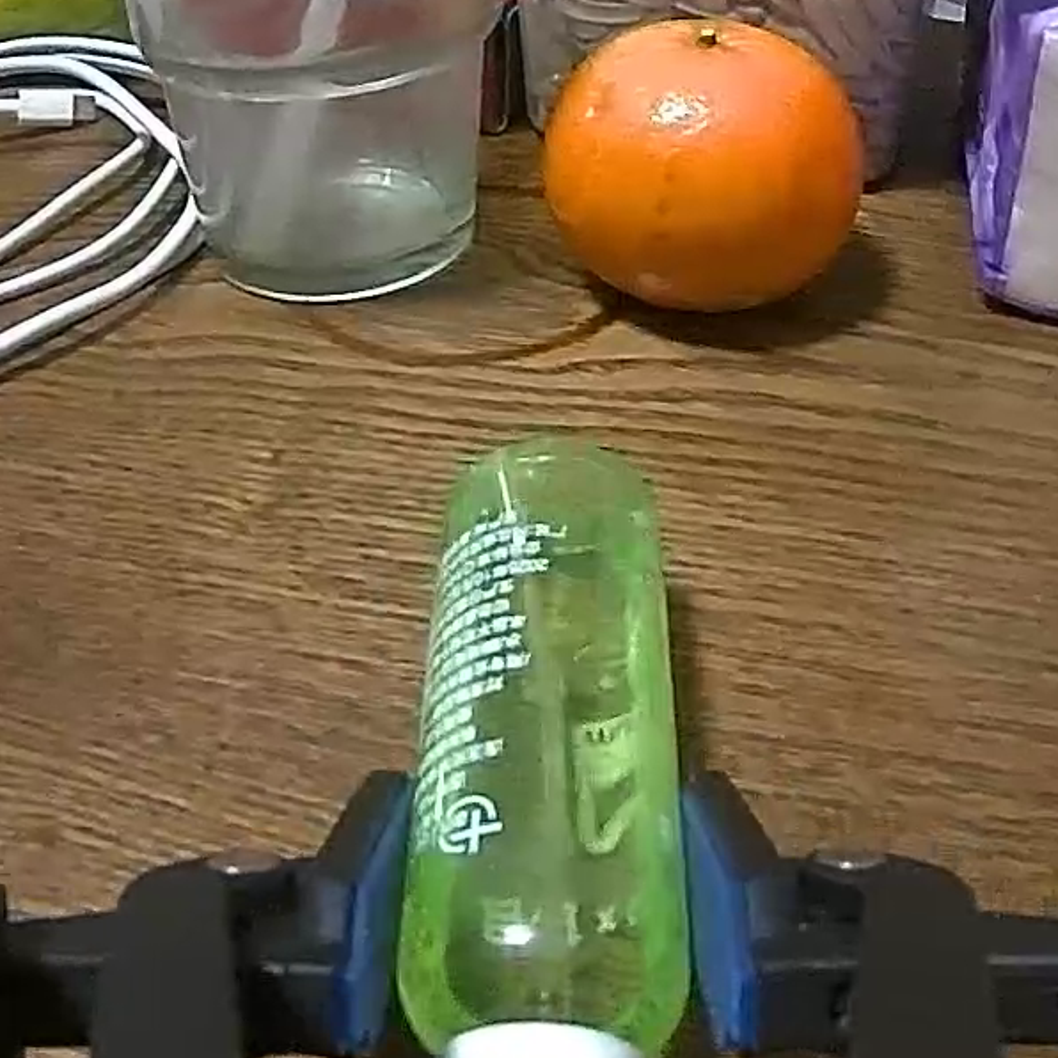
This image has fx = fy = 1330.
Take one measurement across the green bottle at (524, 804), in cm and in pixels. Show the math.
Physical span ≈ 2.8 cm
Opposite edges: (414, 804), (677, 804)
Apparent span = 677 − 414 = 263 px
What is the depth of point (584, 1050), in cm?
11.4
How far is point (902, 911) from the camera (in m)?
0.10
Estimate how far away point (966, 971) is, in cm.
8.5
